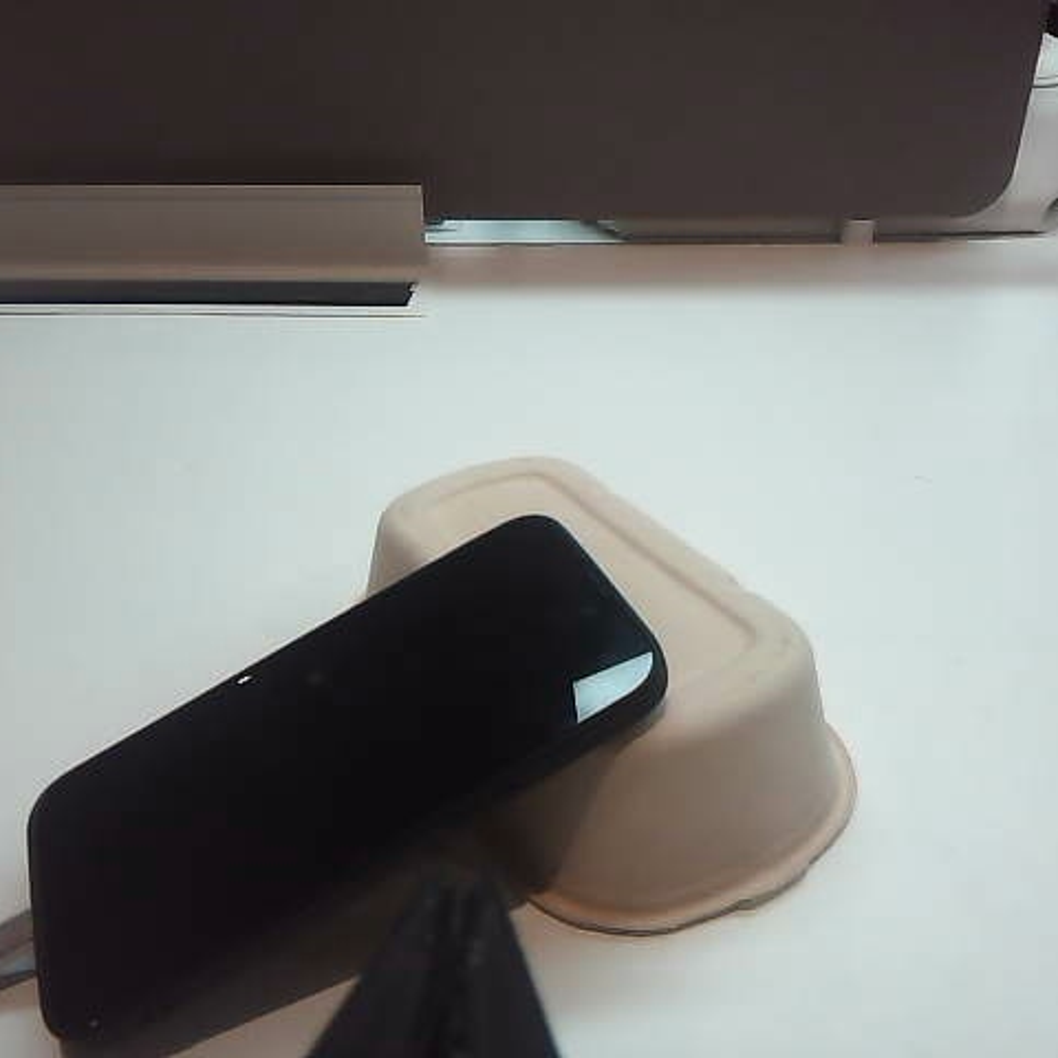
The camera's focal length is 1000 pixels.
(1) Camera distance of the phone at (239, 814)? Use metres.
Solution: 0.245 metres
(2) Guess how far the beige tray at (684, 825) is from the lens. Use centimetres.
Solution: 25.3 centimetres
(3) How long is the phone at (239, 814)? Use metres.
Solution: 0.162 metres
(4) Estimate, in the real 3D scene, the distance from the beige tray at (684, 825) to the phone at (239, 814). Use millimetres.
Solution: 110 millimetres
